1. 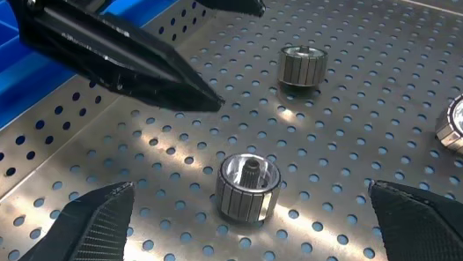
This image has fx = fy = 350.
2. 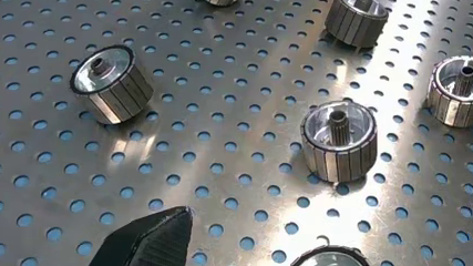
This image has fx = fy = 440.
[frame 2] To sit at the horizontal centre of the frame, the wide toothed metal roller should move right.
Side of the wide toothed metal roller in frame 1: right.
